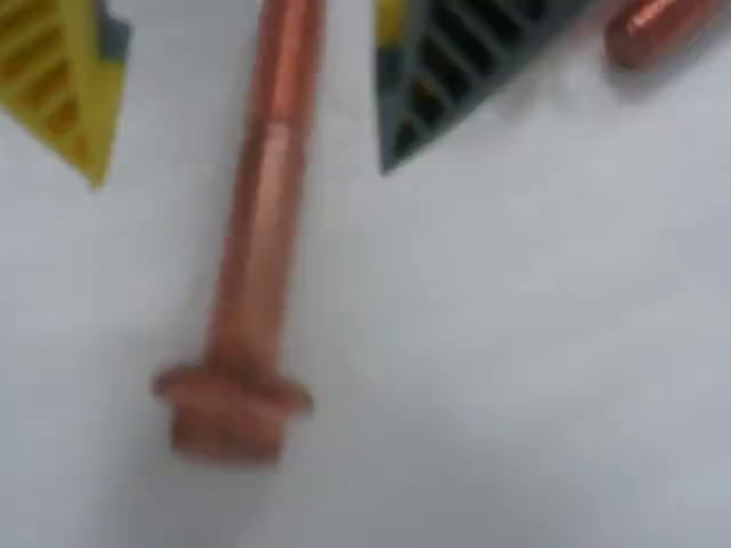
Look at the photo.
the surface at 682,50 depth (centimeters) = 16.0
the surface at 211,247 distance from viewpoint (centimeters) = 18.8
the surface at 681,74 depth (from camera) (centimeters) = 16.0
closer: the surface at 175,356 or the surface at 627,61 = surface at 627,61
